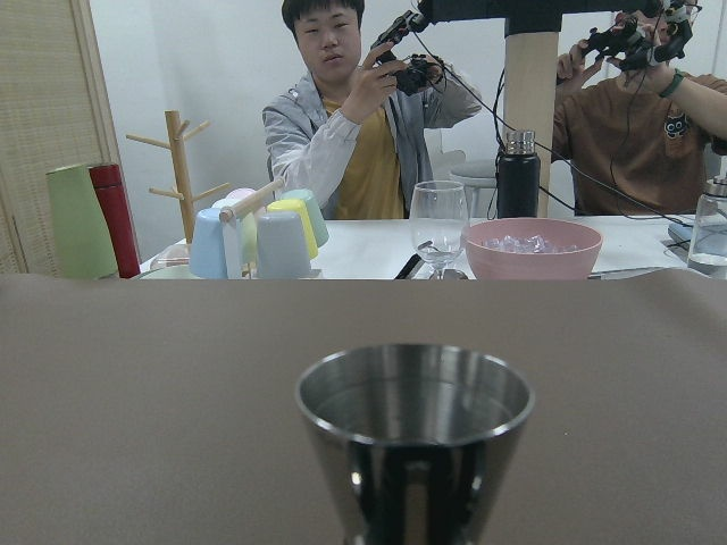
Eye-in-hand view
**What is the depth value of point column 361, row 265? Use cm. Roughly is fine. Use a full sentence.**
Point column 361, row 265 appears at a camera distance of 98 cm.

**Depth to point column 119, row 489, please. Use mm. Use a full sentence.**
The camera sees point column 119, row 489 at a depth of 306 mm.

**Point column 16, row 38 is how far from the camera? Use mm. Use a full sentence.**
The camera is separated from point column 16, row 38 by 1393 mm.

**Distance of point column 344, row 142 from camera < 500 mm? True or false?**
False.

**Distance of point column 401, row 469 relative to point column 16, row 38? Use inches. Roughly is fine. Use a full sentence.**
Measured in 3D, the distance from point column 16, row 38 to point column 401, row 469 is 67 in.

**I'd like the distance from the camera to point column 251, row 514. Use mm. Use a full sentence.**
The range from the camera to point column 251, row 514 is 284 mm.

